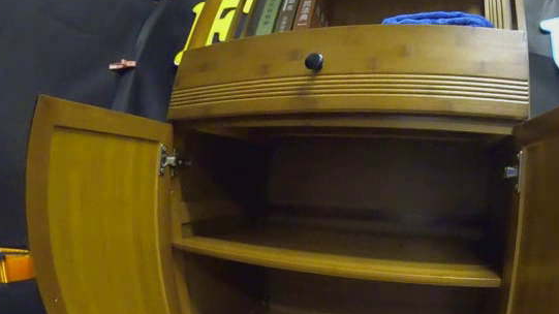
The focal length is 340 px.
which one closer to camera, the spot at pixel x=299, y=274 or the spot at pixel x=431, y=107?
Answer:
Of the spot at pixel x=299, y=274 and the spot at pixel x=431, y=107, the camera is closer to the spot at pixel x=431, y=107.
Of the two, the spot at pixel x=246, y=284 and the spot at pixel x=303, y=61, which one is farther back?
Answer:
Checking the spot at pixel x=246, y=284 against the spot at pixel x=303, y=61, the farther from the camera turns out to be the spot at pixel x=246, y=284.
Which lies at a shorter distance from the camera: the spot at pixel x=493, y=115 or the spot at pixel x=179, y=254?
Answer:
Looking at the spot at pixel x=493, y=115 and the spot at pixel x=179, y=254, the camera sits closer to the spot at pixel x=493, y=115.
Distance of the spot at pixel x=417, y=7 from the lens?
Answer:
Seen from the camera, the spot at pixel x=417, y=7 lies at a depth of 792 mm.
